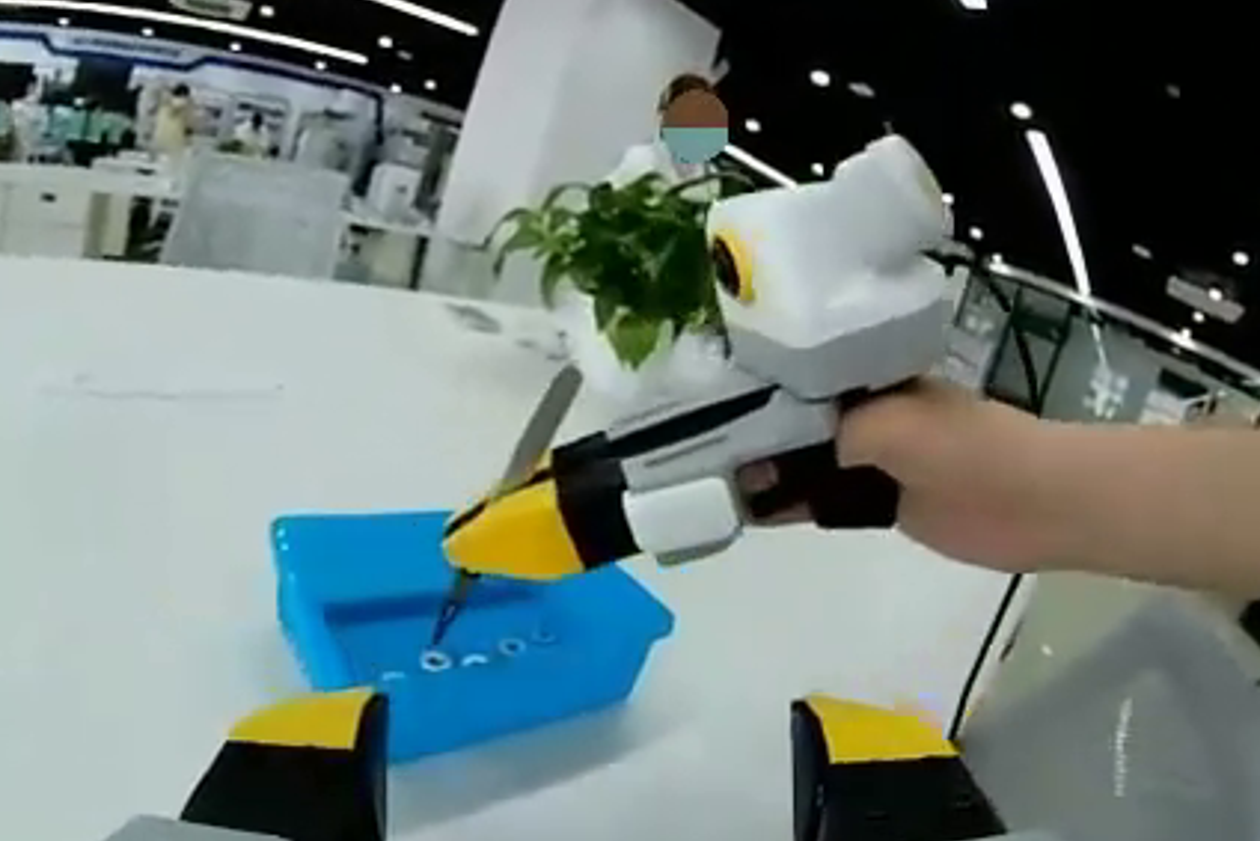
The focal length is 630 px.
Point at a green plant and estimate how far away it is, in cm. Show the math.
Pixel: (625, 245)
Edges: (615, 185), (615, 352)
Size in the image = 352 - 185 = 167 px
Physical size ≈ 21.7 cm
Depth = focal length * physical size / size in the image = 630 * 21.7 / 167 = 81.9 cm
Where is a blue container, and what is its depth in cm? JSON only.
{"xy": [539, 655], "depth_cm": 24.0}
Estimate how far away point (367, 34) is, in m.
4.38
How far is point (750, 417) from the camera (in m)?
0.20
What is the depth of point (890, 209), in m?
0.17
